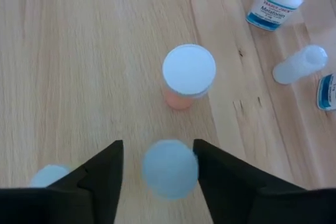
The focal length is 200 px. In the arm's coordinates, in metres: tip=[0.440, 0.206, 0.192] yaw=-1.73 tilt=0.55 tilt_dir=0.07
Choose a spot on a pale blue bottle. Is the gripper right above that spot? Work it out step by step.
Pale blue bottle: at (170, 168)
Spot straight below the gripper: (157, 149)
Error right in the picture ≈ 0.007 m
Error up in the picture ≈ -0.009 m
Picture right, in the arm's axes = (cos(yaw), sin(yaw)) = (cos(-1.73), sin(-1.73)) = (-0.159, -0.987)
Picture up, in the arm's axes = (-sin(yaw), cos(yaw)) = (0.987, -0.159)
Move = error right * picture right + error up * picture up = 0.007 * (-0.159, -0.987) + (-0.009) * (0.987, -0.159) = (-0.010, -0.005) m
New position = tip + move = (0.440, 0.206) + (-0.010, -0.005) = (0.430, 0.201) m
Distance to move = sqrt((-0.010)^2 + (-0.005)^2) = 0.011 m
Lined up (within 0.02 m)? 0.011 < 0.02, so yes
